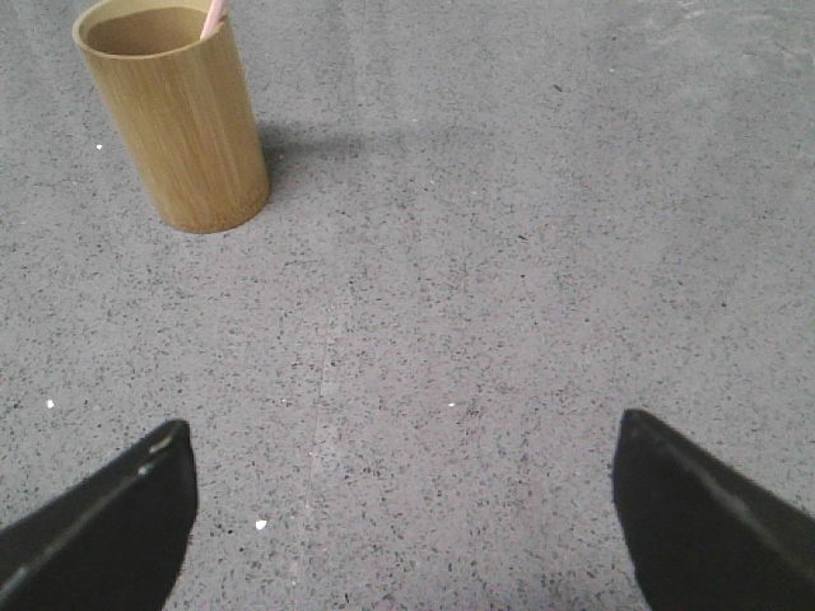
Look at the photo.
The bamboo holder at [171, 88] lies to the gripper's left.
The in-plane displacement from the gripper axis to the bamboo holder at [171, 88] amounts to 13 cm left and 5 cm up.
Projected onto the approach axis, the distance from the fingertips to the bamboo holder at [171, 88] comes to 25 cm.
